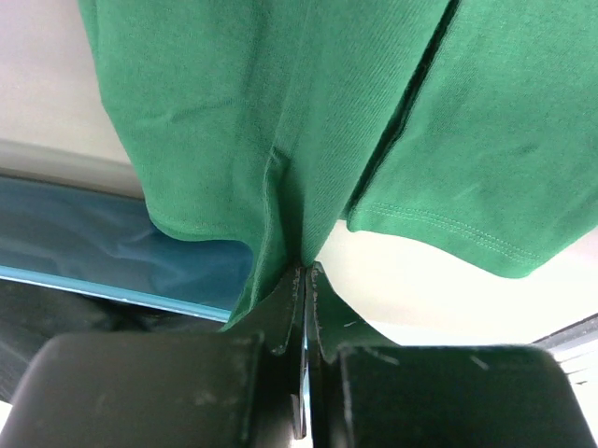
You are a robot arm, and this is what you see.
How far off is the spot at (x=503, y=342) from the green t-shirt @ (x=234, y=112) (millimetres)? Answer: 135
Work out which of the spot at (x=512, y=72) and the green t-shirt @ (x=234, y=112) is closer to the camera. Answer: spot at (x=512, y=72)
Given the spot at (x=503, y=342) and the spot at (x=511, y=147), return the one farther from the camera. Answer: spot at (x=511, y=147)
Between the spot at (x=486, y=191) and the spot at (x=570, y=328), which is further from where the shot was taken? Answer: spot at (x=570, y=328)
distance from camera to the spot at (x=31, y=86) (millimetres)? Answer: 166
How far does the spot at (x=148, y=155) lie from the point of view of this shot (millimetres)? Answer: 161
